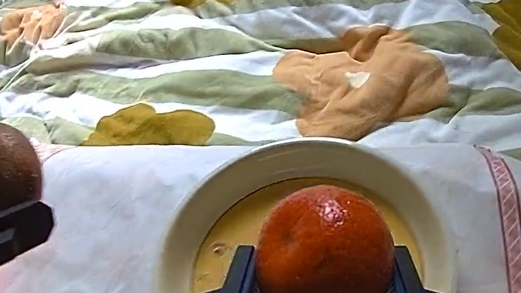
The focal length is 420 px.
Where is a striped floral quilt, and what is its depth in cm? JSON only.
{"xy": [251, 40], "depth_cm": 75.5}
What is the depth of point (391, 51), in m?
0.67
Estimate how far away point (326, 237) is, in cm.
9.7
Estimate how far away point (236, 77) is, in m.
0.68
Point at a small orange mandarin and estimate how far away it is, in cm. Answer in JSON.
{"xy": [324, 267], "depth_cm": 9.5}
